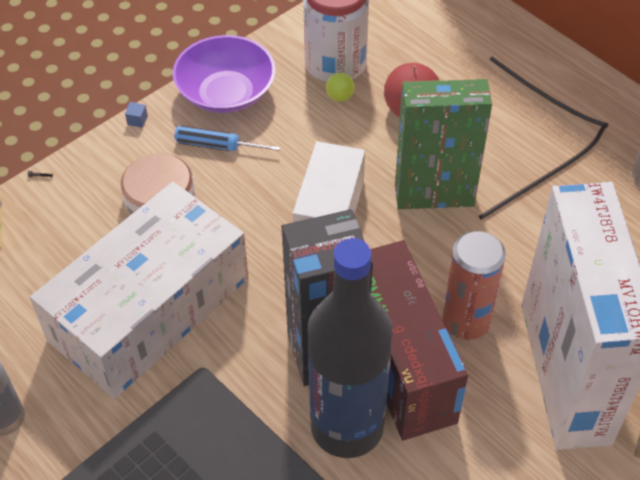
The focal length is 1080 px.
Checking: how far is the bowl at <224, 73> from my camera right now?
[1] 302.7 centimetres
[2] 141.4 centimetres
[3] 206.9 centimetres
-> 2
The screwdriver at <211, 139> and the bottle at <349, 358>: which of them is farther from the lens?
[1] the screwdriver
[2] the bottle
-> 1
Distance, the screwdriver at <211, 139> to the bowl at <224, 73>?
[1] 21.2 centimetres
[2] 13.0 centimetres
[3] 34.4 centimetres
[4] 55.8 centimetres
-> 2
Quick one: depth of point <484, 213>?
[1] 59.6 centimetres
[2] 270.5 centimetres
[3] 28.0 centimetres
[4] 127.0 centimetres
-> 4
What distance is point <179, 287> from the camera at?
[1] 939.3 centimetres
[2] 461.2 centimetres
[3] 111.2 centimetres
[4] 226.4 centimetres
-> 3
